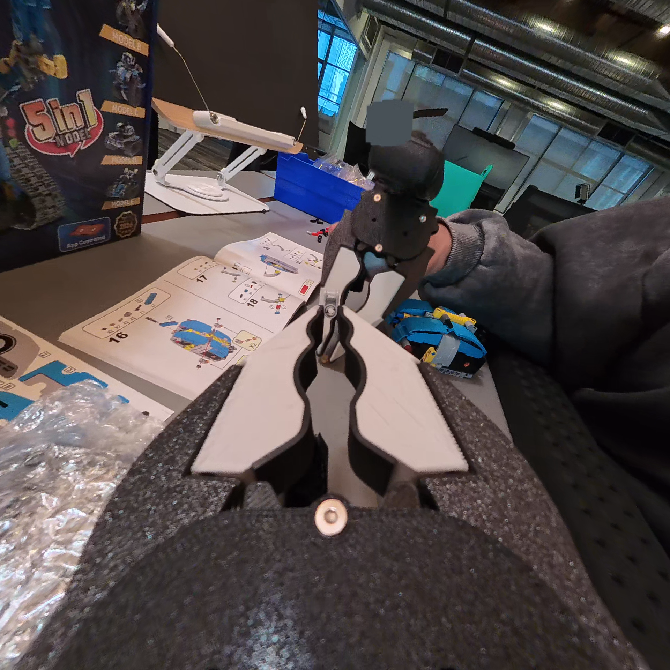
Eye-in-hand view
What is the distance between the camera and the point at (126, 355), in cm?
20.3 cm

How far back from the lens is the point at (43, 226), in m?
0.234 m

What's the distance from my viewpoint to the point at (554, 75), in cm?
415.3 cm

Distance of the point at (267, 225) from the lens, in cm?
52.6 cm

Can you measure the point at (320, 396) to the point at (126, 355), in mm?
148 mm

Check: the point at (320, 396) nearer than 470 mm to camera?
Yes

